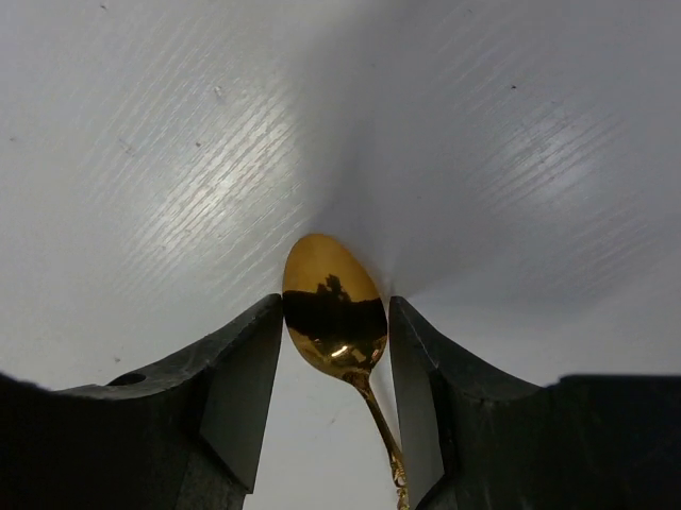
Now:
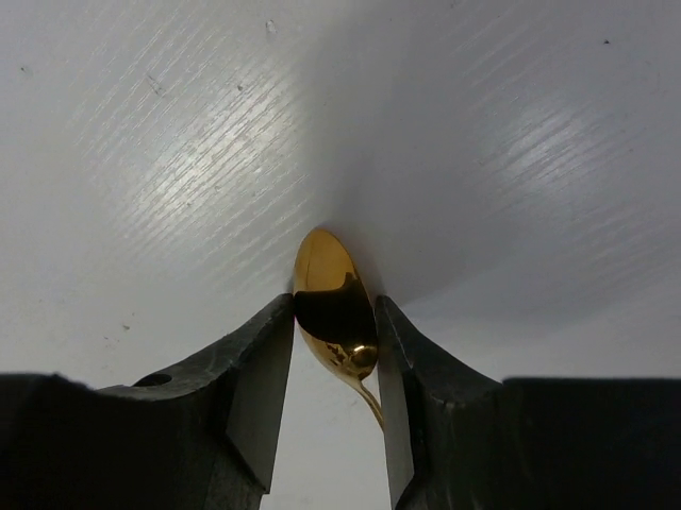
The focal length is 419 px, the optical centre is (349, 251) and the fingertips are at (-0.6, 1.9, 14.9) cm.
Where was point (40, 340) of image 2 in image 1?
[42, 374]
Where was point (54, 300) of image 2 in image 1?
[52, 337]
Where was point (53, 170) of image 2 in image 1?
[43, 223]
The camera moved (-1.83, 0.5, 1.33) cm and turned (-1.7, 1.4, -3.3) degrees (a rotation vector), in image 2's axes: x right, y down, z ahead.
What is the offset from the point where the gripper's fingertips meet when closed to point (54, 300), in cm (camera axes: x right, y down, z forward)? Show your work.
In image 1: (52, 337)
Lens distortion: small, but the parallax is too slight for a reliable depth
Depth ≈ 15.9 cm
Right of the camera ≈ -11.4 cm
Down from the camera ≈ 1.9 cm
From the fingertips = (right, down, depth) - fingertips = (-11.4, 1.9, 15.9) - (-0.6, 1.9, 14.9) = (-10.8, 0.0, 1.0) cm
Between the fingers? no
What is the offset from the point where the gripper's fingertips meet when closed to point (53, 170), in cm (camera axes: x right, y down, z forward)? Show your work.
In image 1: (43, 223)
Lens distortion: small
Without the rotation = (43, 223) rotated by (1.7, -1.4, 3.3) degrees = (29, 192)
Disparity in x = 29 - 53 = -24 px
Pixels from centre = 29 - 349 = -320 px
Depth = (focal length · move right - pixels from centre · move ahead) / disparity = (419 · (-1.83) - (-320) · 1.33) / (-24) = (-766.77 - (-425.6)) / (-24) = -341.17 / (-24) = 14.2 cm
Right of the camera ≈ -10.2 cm
Down from the camera ≈ -2.8 cm
From the fingertips = (right, down, depth) - fingertips = (-10.2, -2.8, 14.2) - (-0.6, 1.9, 14.9) = (-9.6, -4.7, -0.7) cm
Between the fingers? no
